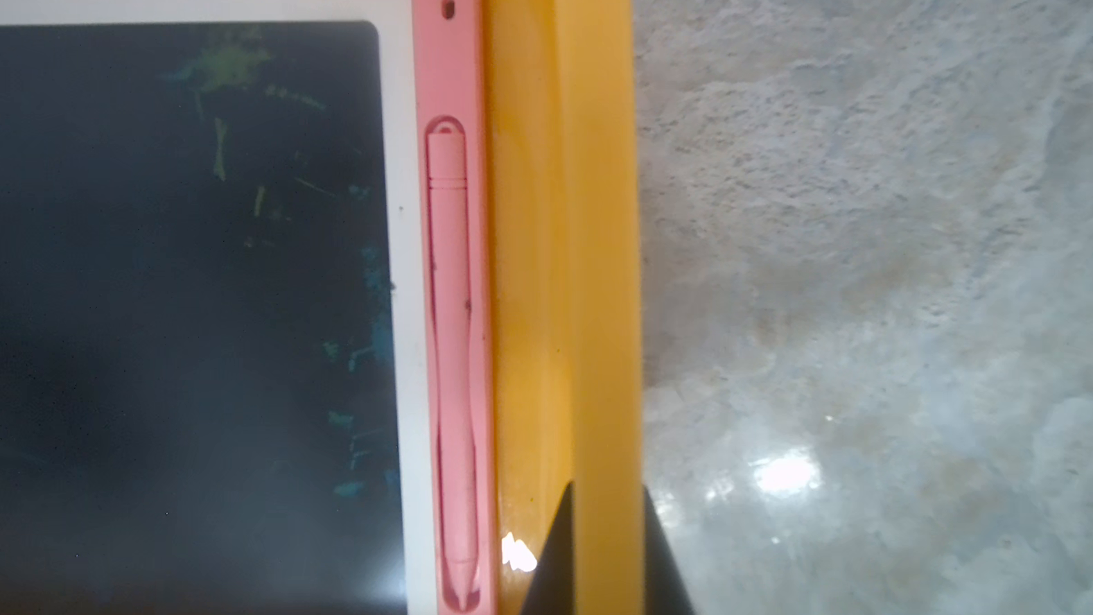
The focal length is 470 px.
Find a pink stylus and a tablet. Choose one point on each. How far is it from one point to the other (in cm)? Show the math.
Pink stylus: pixel (446, 150), depth ~ 9.5 cm
Tablet: pixel (210, 410), depth ~ 10.2 cm
Gap in the image plane ~ 7.4 cm
Depth gap = 10.2 - 9.5 = 0.7 cm
Straight-line distance = sqrt(gap in the image plane**2 + depth gap**2) = sqrt(7.4**2 + 0.7**2) = 7.4 cm
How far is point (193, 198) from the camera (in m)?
0.094
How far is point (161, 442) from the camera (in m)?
0.103
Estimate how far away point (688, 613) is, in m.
0.062
